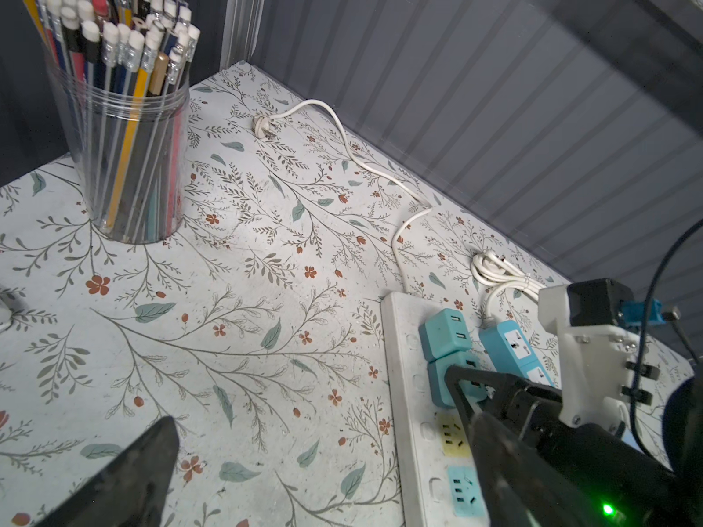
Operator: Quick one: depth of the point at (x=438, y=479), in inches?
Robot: 10.6 in, roughly.
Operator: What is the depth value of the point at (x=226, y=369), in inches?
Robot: The point at (x=226, y=369) sits about 10.2 in away.
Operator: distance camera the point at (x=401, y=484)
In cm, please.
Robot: The depth is 27.7 cm.
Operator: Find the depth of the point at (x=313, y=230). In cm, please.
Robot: The camera is 39.7 cm from the point at (x=313, y=230).
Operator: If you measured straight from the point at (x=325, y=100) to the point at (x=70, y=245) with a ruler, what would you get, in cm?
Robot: roughly 50.2 cm
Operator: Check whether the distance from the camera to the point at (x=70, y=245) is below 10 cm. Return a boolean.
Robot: false
